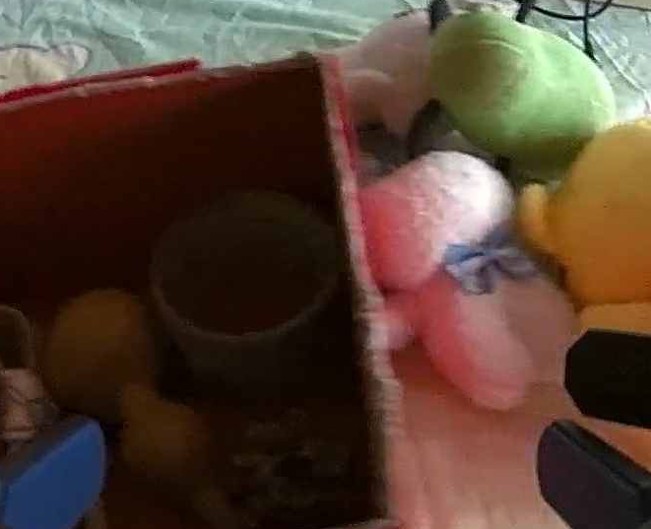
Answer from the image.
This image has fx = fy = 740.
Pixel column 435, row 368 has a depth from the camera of 33.5 centimetres.
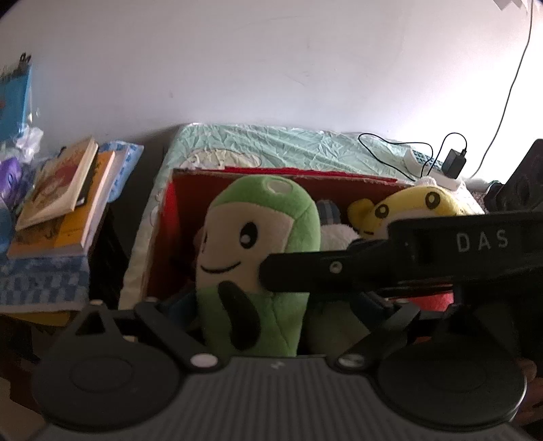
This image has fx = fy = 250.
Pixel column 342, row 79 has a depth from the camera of 52.0 centimetres.
